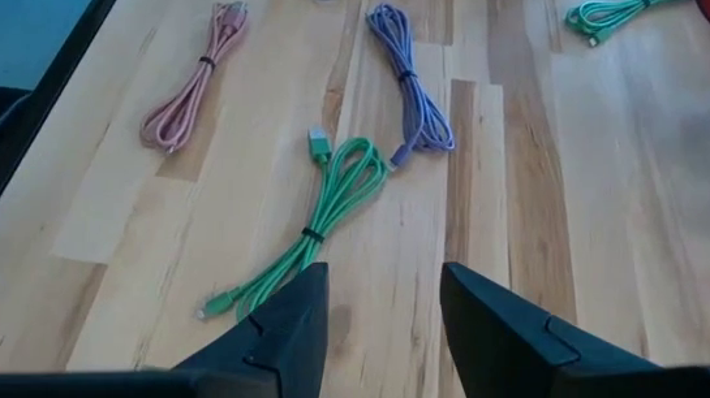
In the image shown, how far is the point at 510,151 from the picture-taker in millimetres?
332

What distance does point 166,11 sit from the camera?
390mm

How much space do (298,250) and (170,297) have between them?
0.288 feet

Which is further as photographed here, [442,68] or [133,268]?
[442,68]

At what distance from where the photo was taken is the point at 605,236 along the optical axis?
0.301 meters

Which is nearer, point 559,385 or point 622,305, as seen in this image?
point 559,385

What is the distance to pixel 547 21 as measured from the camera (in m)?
0.404

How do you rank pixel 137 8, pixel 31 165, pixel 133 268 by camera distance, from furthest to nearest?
pixel 137 8 > pixel 31 165 > pixel 133 268

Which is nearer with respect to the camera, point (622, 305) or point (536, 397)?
point (536, 397)

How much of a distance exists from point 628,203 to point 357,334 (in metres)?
0.224

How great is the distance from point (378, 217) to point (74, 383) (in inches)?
10.60

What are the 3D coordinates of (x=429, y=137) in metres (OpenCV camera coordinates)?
(0.056, -0.047, 0.323)

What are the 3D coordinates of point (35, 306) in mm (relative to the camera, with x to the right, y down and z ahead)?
(-203, 68, 262)

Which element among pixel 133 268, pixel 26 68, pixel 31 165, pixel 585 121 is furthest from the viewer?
pixel 26 68

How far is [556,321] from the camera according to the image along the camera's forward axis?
2.77 inches

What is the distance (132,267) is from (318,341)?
235mm

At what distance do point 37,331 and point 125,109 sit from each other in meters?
0.174

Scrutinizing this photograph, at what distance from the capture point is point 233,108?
0.340 meters

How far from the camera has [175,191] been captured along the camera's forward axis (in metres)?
0.304

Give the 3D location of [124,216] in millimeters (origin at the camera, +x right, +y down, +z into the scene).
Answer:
(-162, 12, 293)

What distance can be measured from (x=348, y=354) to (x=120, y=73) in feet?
0.971

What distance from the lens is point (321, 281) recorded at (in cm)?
9.3

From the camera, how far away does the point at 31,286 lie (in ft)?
0.878
